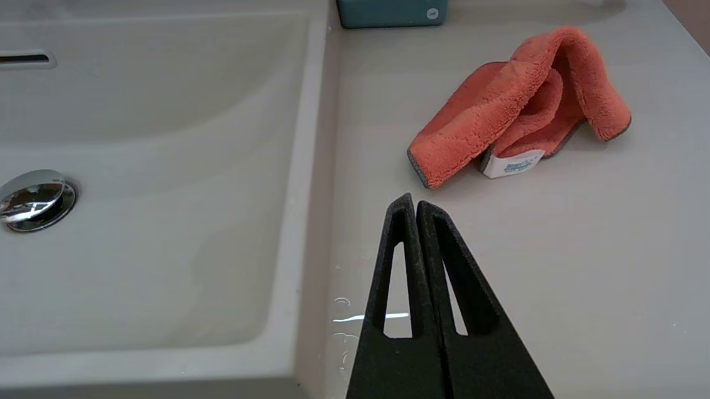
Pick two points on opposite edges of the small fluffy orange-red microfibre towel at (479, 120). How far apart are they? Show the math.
Real span ≈ 15.6 cm
Edge pixels: (409, 146), (606, 76)
Span in the image = √((606 - 409)² + (146 - 76)²) = 209 px
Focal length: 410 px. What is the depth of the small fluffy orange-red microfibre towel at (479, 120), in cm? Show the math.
Depth = focal length × real span / span in the image = 410 × 15.6 / 209 = 30.6 cm
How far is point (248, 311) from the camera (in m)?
0.290
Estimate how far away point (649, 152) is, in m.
0.341
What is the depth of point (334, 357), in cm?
25.2
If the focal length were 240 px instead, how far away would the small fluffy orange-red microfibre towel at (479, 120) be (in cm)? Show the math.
Depth = focal length × real span / span in the image = 240 × 15.6 / 209 = 17.9 cm
